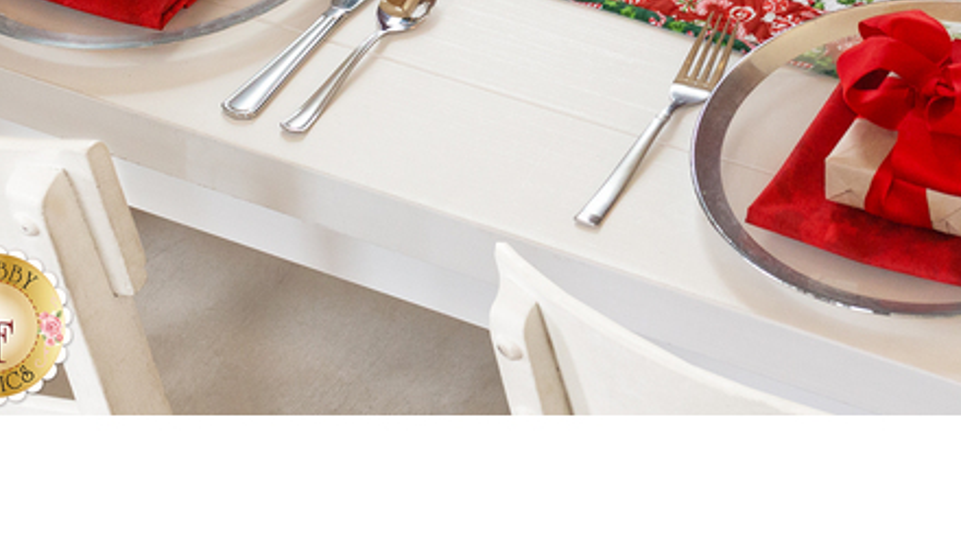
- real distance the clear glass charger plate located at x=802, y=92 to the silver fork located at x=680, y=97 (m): 0.1
